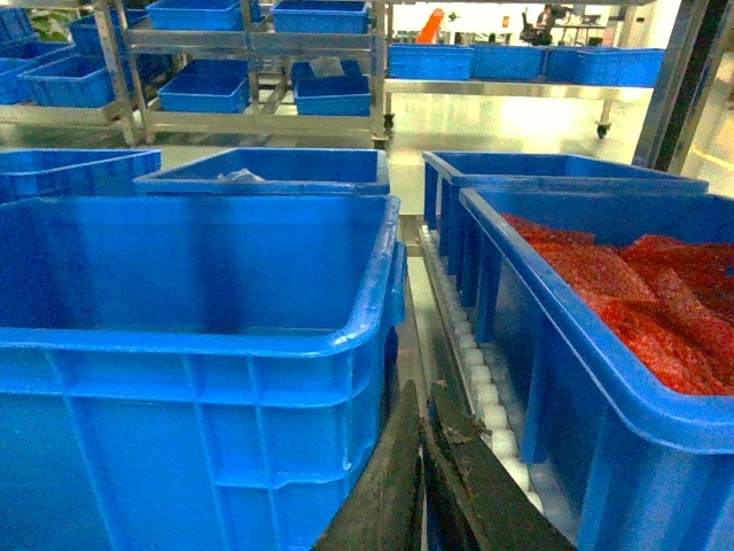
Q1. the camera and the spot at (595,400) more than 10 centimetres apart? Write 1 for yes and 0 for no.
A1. 1

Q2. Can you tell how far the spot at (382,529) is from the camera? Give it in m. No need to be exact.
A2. around 0.06 metres

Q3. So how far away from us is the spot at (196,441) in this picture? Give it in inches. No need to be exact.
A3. around 9 inches

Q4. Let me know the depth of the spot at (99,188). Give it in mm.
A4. around 847 millimetres

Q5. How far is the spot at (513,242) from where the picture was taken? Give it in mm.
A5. around 378 millimetres

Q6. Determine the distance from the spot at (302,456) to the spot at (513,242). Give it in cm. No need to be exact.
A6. around 25 centimetres

